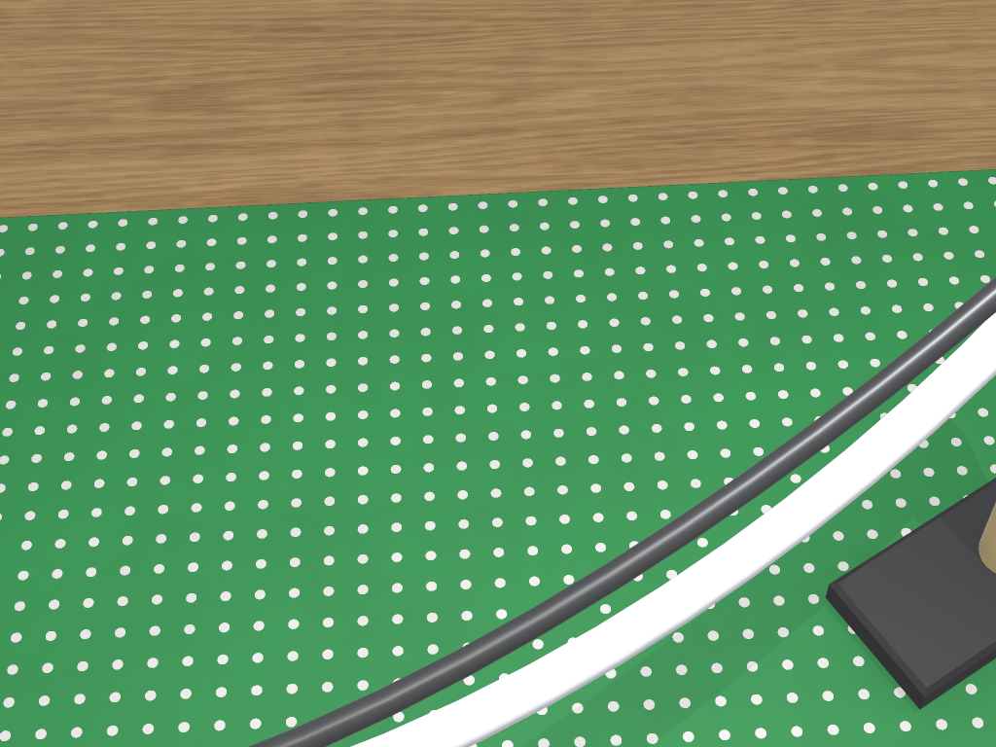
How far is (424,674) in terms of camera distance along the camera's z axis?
1.481ft

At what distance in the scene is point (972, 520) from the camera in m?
0.686

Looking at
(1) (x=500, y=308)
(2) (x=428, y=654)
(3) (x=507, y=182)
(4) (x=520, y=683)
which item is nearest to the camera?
(4) (x=520, y=683)

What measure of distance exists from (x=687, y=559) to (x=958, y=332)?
0.771 ft

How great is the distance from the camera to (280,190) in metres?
1.708

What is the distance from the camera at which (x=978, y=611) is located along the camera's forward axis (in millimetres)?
666

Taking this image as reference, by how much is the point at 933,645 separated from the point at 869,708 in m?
0.033

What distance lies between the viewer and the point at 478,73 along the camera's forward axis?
1782mm

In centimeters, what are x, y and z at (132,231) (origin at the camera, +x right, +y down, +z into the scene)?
(-15.7, -6.1, 79.1)

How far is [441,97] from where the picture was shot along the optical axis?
1766mm

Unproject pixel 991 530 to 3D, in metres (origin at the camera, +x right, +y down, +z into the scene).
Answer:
(0.178, 0.057, 0.661)

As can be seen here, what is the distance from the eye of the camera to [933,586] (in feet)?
2.205

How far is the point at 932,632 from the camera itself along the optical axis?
26.06 inches

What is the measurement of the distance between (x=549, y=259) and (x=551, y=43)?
3.479 ft

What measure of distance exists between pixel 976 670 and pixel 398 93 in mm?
1197

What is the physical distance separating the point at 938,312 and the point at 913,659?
0.166 metres

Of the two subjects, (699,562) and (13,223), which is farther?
(13,223)

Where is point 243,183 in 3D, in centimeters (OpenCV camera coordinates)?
(-23.8, -17.8, 171.4)

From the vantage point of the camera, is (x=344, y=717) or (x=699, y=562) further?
(x=699, y=562)

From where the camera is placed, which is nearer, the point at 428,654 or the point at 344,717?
the point at 344,717

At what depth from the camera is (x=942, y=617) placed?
0.665 meters

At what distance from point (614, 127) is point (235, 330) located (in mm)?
1025

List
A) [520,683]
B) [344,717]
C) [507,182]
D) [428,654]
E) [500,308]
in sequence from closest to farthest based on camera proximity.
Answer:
[344,717], [520,683], [428,654], [500,308], [507,182]
